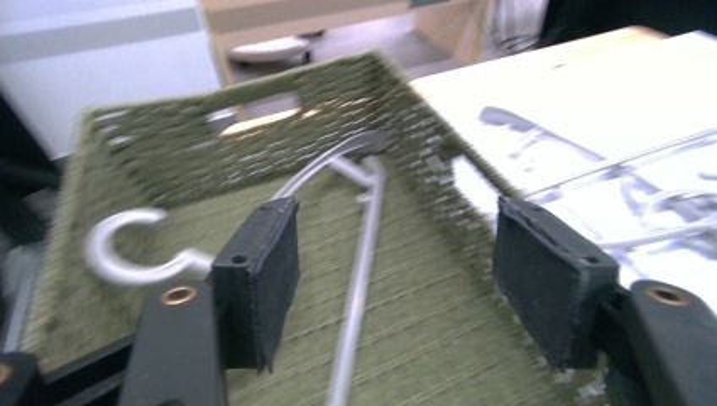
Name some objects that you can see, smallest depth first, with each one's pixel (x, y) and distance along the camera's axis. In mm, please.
1. white plastic hanger: [100, 252], 228 mm
2. green plastic basket: [437, 329], 275 mm

